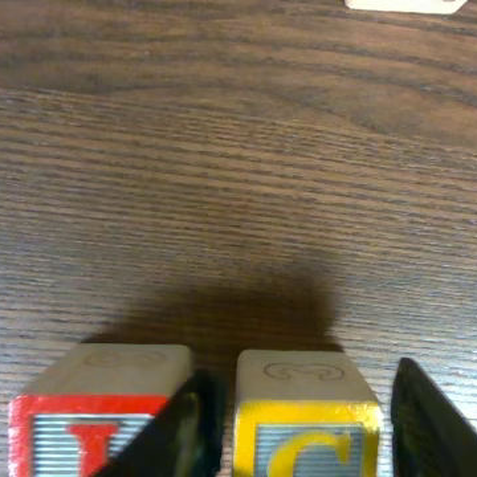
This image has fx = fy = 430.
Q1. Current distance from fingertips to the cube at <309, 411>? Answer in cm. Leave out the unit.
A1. 1.6

